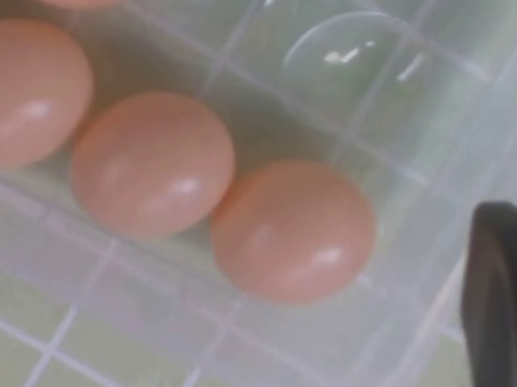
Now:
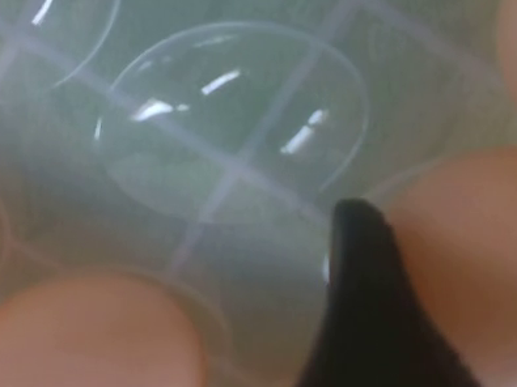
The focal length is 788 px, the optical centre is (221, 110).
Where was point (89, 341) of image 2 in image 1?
out of view
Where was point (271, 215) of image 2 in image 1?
out of view
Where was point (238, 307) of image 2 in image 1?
out of view
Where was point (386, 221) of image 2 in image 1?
on the gripper
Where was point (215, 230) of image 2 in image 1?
out of view
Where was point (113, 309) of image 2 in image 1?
out of view
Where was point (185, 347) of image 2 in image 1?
out of view
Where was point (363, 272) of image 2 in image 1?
on the gripper
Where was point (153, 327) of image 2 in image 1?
out of view
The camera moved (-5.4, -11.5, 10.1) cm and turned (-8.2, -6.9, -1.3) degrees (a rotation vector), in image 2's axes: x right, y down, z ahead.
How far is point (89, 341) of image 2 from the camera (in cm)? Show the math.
Match in image 1: out of view, so can't triangulate
Depth ≈ 13.7 cm
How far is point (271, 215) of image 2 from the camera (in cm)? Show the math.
Match in image 1: out of view, so can't triangulate
Depth ≈ 15.3 cm
